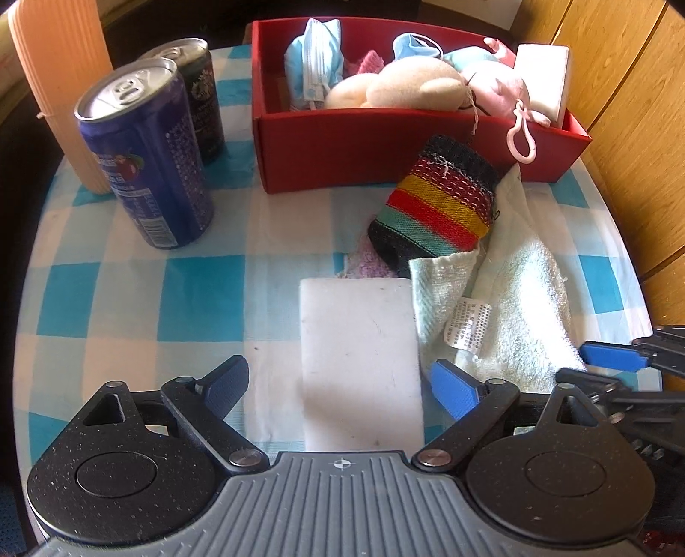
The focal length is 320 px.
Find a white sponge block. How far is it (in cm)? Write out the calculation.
Location: (360, 345)
Opposite edges: (302, 369), (418, 366)
Apparent span = sqrt((418 - 302)**2 + (369 - 366)**2) = 116 px
True span ~ 5.2 cm
Depth = focal length * true span / apparent span = 320 * 5.2 / 116 = 14.3 cm
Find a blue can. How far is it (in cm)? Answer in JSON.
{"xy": [134, 117], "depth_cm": 9.6}
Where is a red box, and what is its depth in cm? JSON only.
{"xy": [305, 149], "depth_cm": 18.1}
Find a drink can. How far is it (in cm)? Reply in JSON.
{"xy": [191, 55], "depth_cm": 14.4}
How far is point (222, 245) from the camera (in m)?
0.193
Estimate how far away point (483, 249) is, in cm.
19.5
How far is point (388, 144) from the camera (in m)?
0.188
